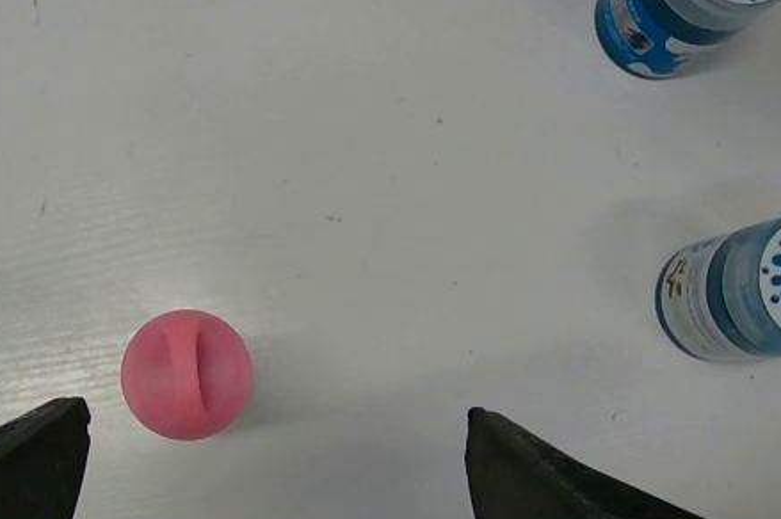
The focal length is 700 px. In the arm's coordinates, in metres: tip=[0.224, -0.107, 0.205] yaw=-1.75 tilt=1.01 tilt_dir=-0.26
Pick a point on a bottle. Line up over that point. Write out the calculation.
Bottle: pixel (776, 287)
Where the gripper would land: (240, 424)
Gap right in the picture ~ 0.228 m
Gap up in the picture ~ 0.061 m
Picture right, in the arm's axes = (cos(yaw), sin(yaw)) = (cos(-1.75), sin(-1.75)) = (-0.178, -0.984)
Picture up, in the arm's axes = (-sin(yaw), cos(yaw)) = (0.984, -0.178)
Move = gap right * picture right + gap up * picture up = 0.228 * (-0.178, -0.984) + 0.061 * (0.984, -0.178) = (0.019, -0.235) m
New position = tip + move = (0.224, -0.107) + (0.019, -0.235) = (0.243, -0.342) m
Distance to move = sqrt(0.019**2 + (-0.235)**2) = 0.236 m
Already lined up (within 0.02 m)? 0.236 >= 0.02, so no
